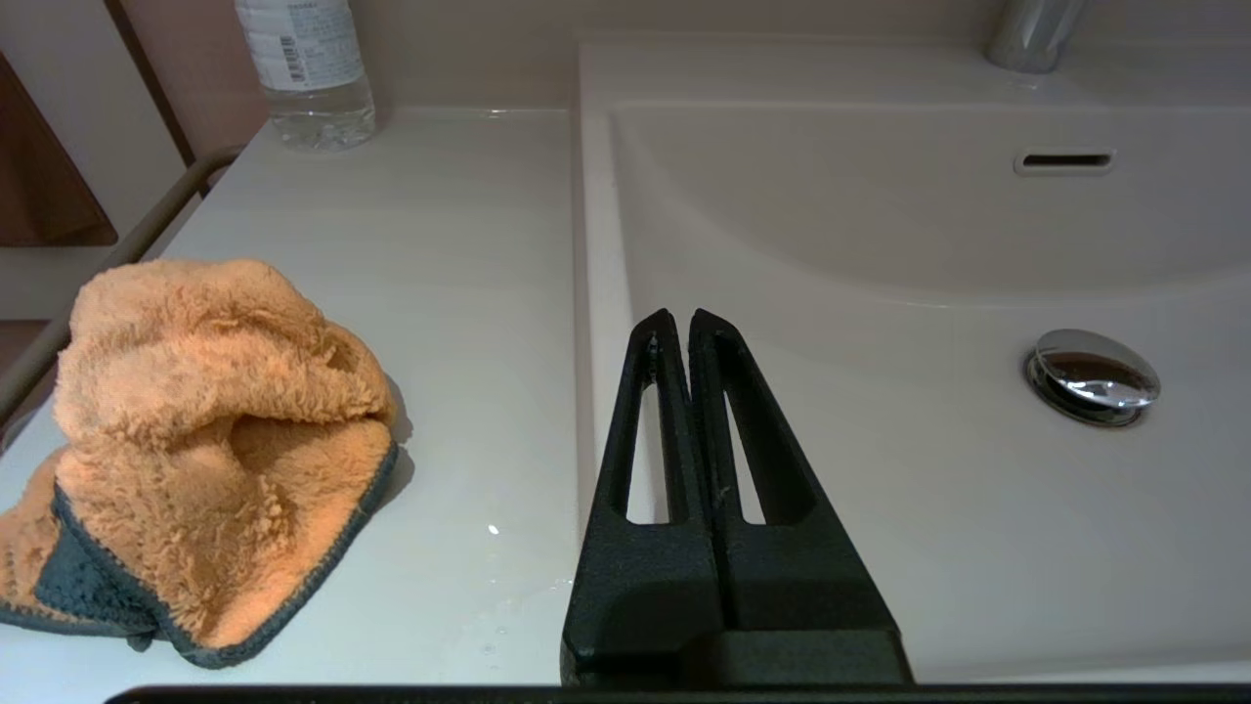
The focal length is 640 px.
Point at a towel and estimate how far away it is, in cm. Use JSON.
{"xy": [210, 440], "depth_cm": 20.1}
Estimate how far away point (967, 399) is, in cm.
36.0
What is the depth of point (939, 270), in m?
0.431
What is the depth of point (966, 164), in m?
0.384
